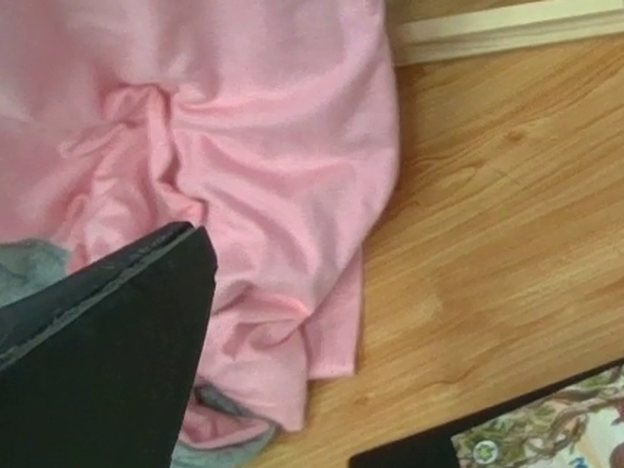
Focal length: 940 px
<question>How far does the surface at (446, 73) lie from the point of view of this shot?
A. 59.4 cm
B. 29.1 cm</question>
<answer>A.</answer>
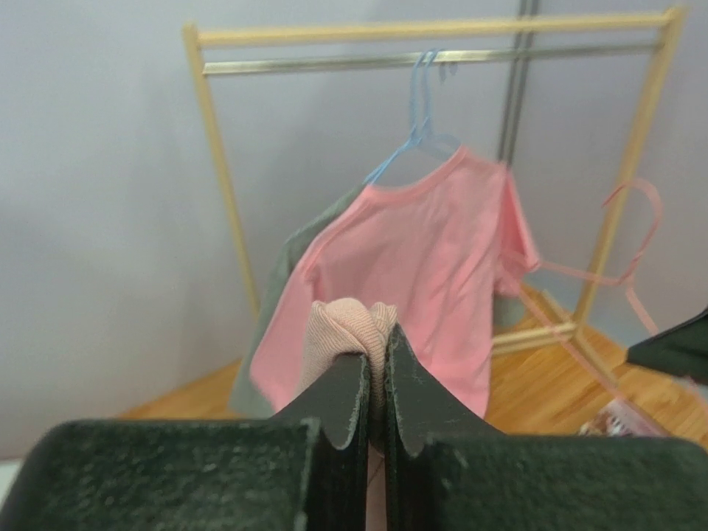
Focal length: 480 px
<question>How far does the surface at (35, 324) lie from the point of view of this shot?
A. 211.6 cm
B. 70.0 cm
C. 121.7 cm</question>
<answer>B.</answer>
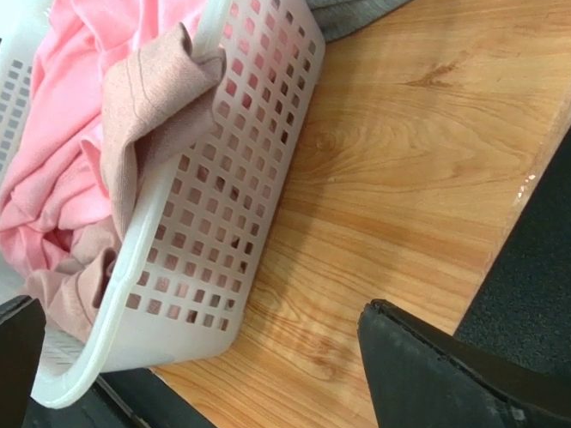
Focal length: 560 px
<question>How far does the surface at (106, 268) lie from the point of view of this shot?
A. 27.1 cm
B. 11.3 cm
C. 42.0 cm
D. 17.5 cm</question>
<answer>A.</answer>
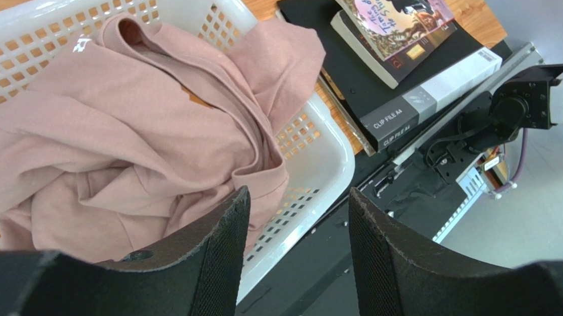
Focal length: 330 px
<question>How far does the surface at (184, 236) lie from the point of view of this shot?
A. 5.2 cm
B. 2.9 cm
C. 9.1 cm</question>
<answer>C.</answer>
